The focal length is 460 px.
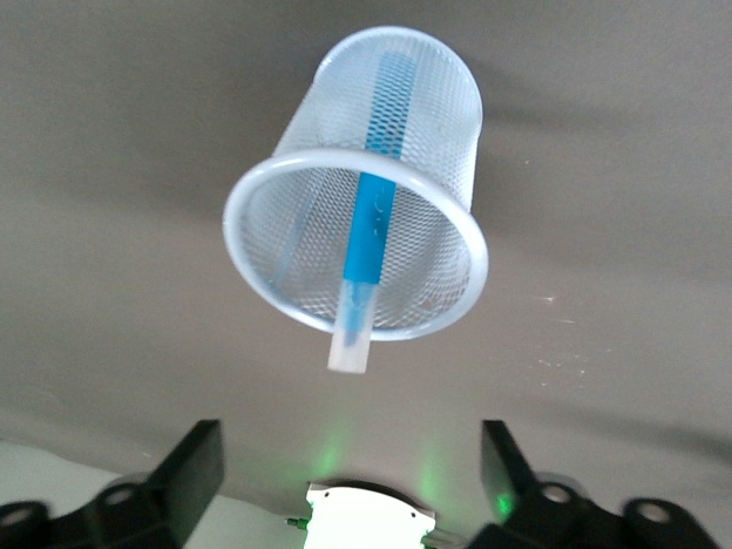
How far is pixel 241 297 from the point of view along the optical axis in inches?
14.07

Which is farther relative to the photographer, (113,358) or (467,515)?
(467,515)

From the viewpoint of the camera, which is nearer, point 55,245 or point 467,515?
point 55,245

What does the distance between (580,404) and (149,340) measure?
15.55 inches

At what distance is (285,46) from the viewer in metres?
0.206

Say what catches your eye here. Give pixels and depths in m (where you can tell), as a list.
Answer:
- bright blue marker (373,205): 0.177 m
- pale blue mesh cup (356,182)

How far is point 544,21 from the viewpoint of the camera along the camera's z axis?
0.579 ft

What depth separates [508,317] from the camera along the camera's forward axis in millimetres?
308

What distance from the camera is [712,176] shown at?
0.678 feet

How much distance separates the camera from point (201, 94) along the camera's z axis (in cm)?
23.3

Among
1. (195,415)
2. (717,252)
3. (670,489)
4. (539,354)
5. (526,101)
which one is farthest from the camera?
(195,415)

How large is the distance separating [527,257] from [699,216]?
0.282 ft

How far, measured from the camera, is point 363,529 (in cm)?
57.4

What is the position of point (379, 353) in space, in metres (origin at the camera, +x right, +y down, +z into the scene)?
(0.011, 0.065, 0.374)

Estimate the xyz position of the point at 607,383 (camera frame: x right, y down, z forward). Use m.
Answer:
(0.182, 0.082, 0.338)

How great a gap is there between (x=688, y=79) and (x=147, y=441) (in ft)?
2.488

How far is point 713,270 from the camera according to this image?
24.3 centimetres

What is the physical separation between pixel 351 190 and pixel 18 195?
26.4 centimetres
